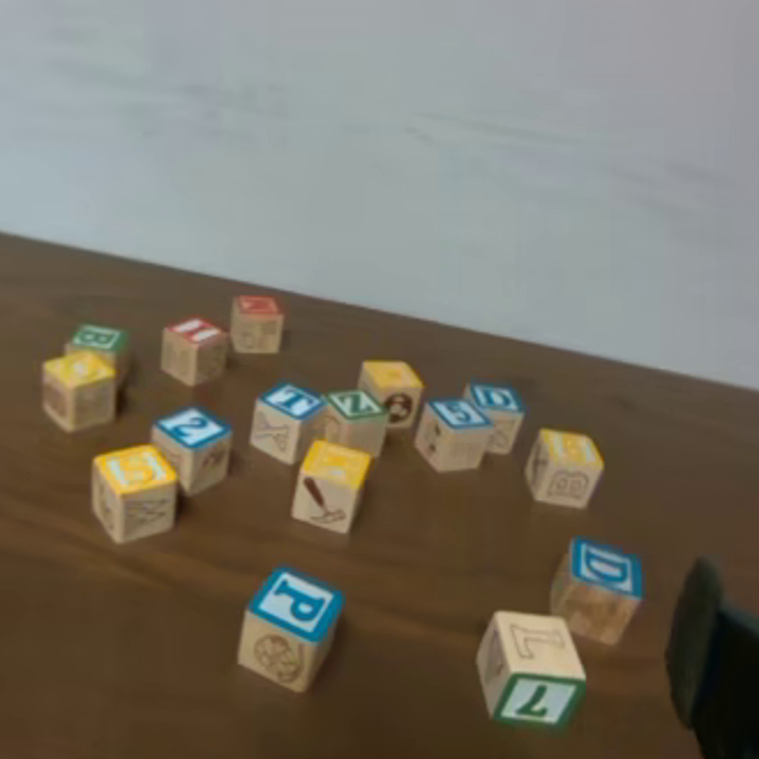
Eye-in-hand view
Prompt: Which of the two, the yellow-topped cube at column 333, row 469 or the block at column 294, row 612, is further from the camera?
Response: The yellow-topped cube

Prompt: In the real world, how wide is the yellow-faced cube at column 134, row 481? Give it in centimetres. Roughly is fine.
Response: ~4 cm

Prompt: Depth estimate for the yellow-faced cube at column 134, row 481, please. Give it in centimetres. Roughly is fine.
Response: ~34 cm

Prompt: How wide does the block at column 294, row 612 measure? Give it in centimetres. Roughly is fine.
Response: ~3 cm

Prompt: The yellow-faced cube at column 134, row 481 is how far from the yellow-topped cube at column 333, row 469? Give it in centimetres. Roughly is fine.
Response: ~10 cm

